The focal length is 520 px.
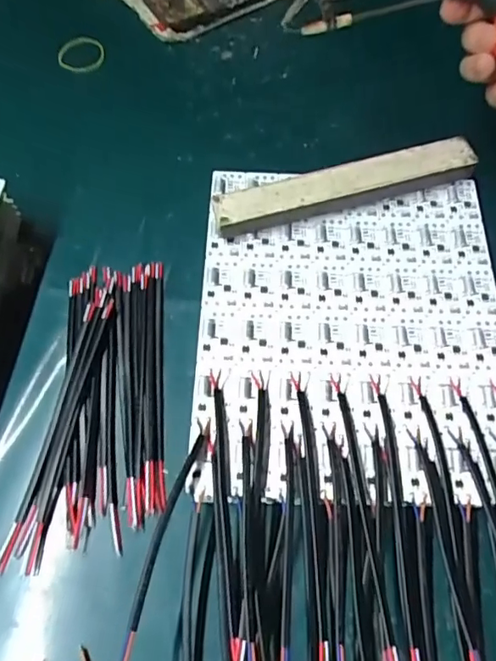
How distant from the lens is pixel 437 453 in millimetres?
313

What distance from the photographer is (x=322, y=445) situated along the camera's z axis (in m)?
0.317

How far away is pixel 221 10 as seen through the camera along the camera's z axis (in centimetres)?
51.2

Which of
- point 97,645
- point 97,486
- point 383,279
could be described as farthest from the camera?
point 383,279

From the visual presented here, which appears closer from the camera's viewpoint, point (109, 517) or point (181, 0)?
point (109, 517)

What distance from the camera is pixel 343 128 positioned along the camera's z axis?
0.453m

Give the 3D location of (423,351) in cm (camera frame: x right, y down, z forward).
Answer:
(11.6, 1.4, 34.2)

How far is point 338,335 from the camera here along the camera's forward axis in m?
0.348

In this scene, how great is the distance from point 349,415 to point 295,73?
0.325m

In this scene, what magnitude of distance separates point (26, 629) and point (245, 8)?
550 mm

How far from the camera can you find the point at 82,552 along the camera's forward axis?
31.4 cm

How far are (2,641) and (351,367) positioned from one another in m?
0.255

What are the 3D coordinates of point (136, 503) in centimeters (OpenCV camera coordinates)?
(-6.8, 10.5, 32.3)

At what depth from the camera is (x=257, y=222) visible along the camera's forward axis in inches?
14.36

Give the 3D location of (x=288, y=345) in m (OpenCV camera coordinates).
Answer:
(0.027, 0.010, 0.345)

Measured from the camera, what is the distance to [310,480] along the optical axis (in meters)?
0.310

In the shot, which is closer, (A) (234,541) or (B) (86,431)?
(A) (234,541)

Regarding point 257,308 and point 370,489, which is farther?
point 257,308

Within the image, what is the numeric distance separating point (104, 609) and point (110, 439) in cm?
9.6

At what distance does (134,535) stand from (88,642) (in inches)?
2.28

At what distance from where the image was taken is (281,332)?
34.7cm

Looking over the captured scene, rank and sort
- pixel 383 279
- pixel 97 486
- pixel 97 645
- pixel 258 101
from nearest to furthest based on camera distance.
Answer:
pixel 97 645
pixel 97 486
pixel 383 279
pixel 258 101

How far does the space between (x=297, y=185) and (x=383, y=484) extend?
0.681 feet
